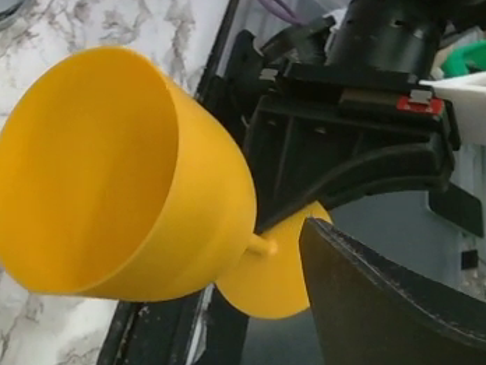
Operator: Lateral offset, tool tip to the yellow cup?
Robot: 0.4 in to the left
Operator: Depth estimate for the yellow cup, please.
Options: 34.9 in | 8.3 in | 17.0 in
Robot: 8.3 in
